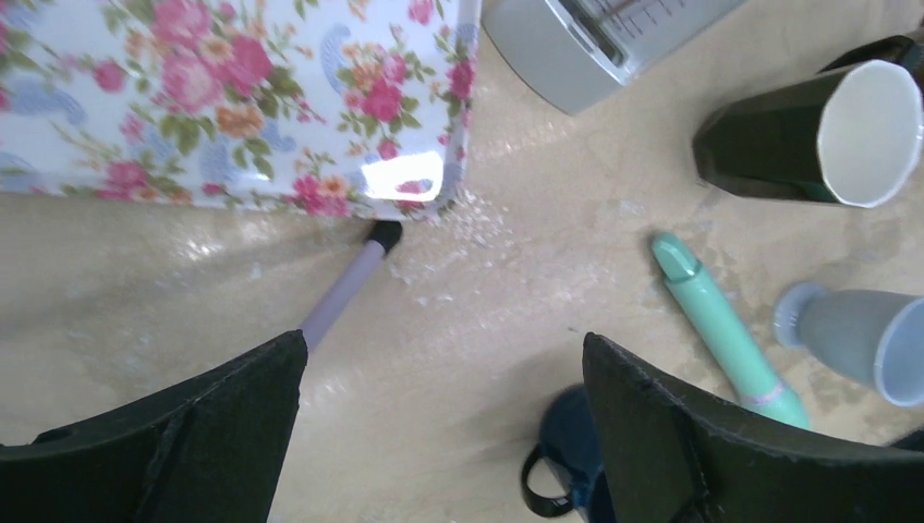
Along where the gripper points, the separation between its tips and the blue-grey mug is 4.3 centimeters.
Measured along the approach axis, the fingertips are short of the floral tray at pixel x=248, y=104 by 17.2 centimeters.
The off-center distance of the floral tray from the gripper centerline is 12.1 centimeters left.
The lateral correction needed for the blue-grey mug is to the right.
